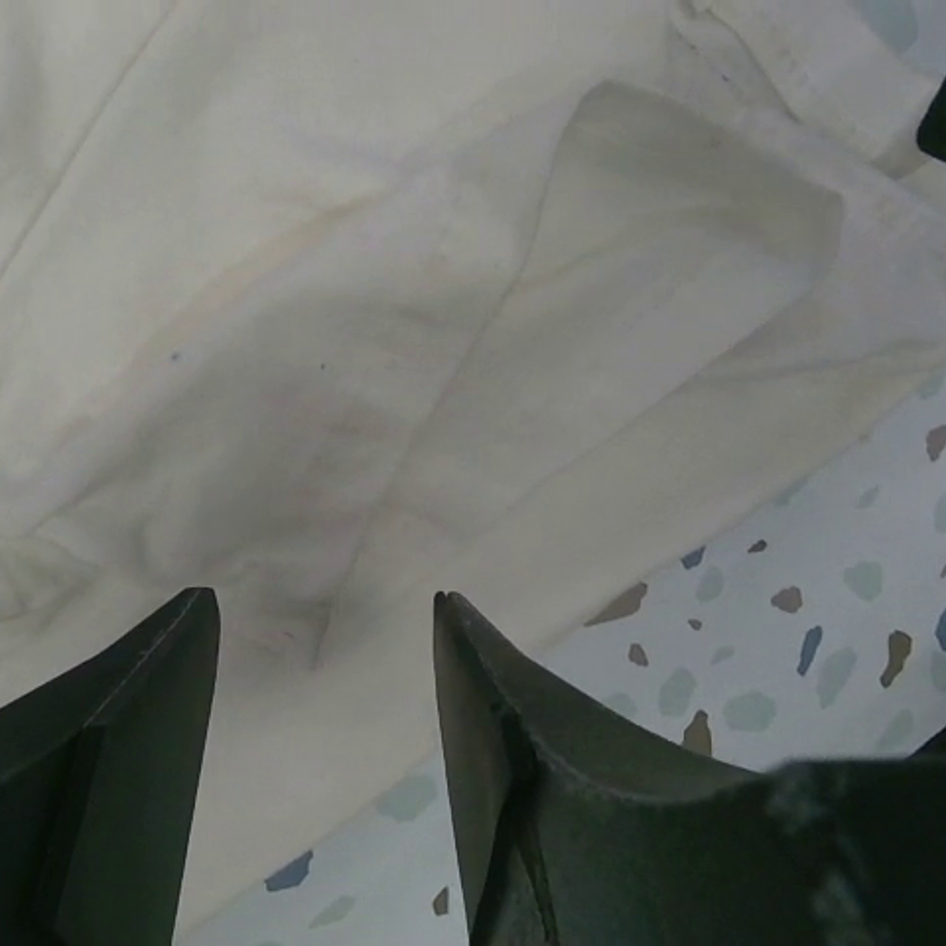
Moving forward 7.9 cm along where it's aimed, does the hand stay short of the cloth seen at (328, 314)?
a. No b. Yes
a
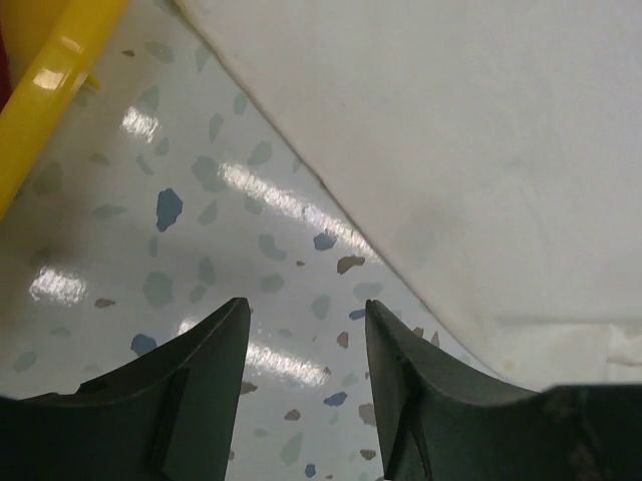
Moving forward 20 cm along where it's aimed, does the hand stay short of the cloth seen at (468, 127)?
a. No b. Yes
a
